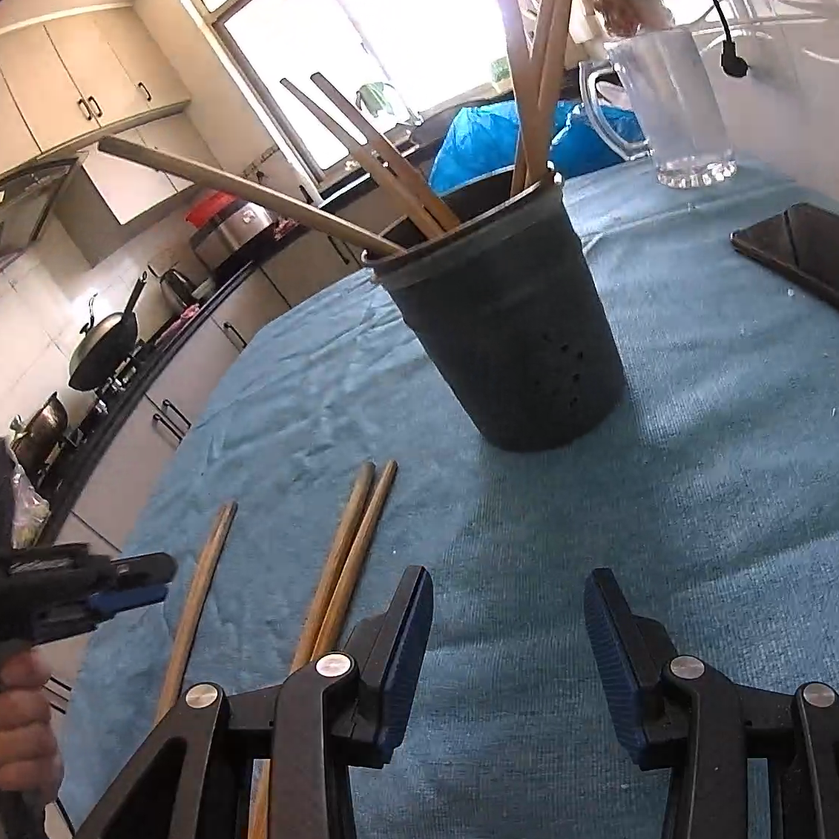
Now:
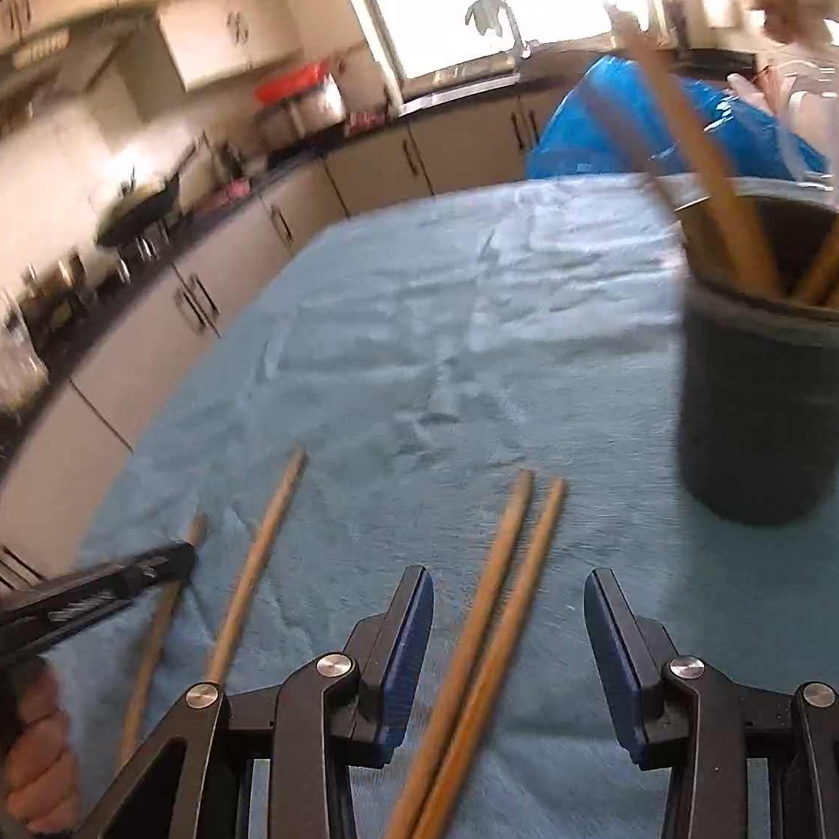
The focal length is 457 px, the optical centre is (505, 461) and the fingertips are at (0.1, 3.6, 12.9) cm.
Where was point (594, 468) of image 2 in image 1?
[420, 447]
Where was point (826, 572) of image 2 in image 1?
[614, 468]
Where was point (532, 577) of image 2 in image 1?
[368, 537]
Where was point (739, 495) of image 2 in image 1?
[527, 430]
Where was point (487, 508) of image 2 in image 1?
[344, 499]
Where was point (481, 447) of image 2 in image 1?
[347, 459]
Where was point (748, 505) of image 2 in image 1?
[536, 435]
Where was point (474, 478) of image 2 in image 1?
[339, 482]
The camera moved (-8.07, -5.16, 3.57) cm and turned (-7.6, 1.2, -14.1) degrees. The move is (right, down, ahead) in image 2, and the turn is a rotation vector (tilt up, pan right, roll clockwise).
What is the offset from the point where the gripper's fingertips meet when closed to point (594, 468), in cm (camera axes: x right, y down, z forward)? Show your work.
Match in image 1: (420, 447)
Lens distortion: small
Without the rotation = (420, 447) rotated by (7.6, -1.2, 14.1) degrees = (422, 364)
Shift in x = 422 − 594 = -172 px
Pixels from centre = 422 − 505 = -83 px
Depth = (focal length × move right − pixels from centre × move ahead) / shift = (457 × (-8.07) − (-83) × 3.57) / (-172) = (-3687.99 − (-296.31)) / (-172) = -3391.68 / (-172) = 19.7 cm
Right of the camera = (x − centre x) × depth / focal length = (594 − 505) × 19.7 / 457 = 3.8 cm
Down from the camera = (y − centre y) × depth / focal length = (468 − 461) × 19.7 / 457 = 0.3 cm
Offset = (right, down, depth) − fingertips = (3.8, 0.3, 19.7) − (0.1, 3.6, 12.9) = (3.7, -3.3, 6.8) cm
Would closing now pinch that exact spot? no
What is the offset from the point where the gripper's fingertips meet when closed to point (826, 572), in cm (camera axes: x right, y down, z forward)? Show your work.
Match in image 1: (614, 468)
Lens distortion: too large to triangulate
Depth by eye ≈ 13.6 cm
Right of the camera ≈ 12.0 cm
Down from the camera ≈ 4.2 cm
Offset = (right, down, depth) − fingertips = (12.0, 4.2, 13.6) − (0.1, 3.6, 12.9) = (11.9, 0.6, 0.7) cm
Would closing now pinch that exact spot? no
